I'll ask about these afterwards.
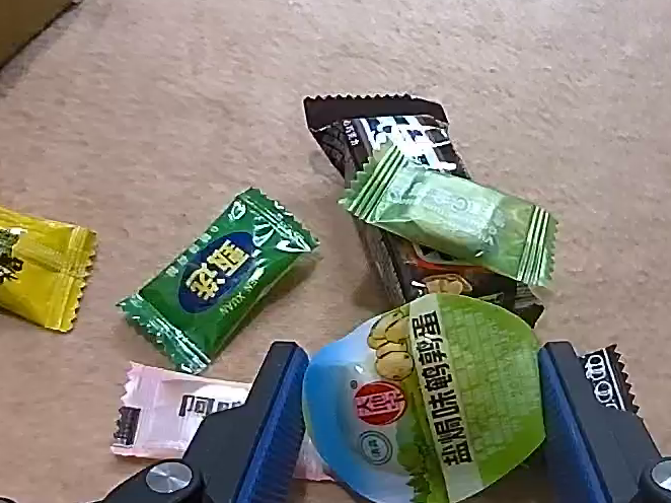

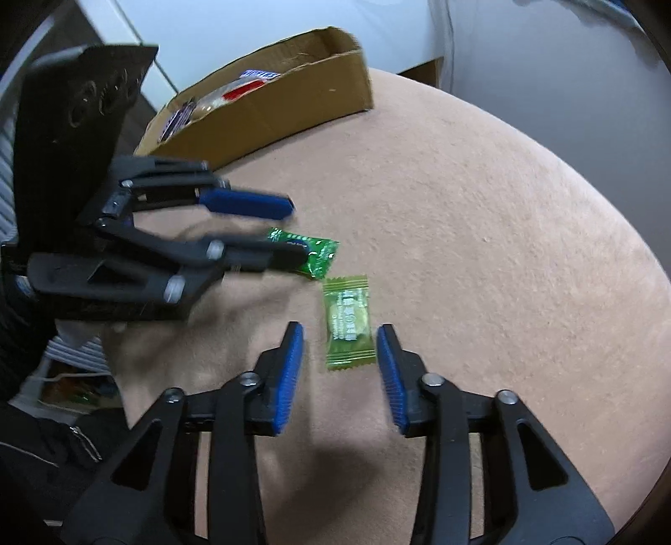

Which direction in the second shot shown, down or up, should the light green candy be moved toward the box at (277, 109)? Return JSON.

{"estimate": "up"}

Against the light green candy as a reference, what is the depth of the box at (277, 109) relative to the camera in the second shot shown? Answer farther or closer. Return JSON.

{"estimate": "farther"}

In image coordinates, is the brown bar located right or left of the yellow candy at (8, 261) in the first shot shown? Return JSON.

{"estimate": "right"}

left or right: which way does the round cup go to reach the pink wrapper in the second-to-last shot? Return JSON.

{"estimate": "left"}

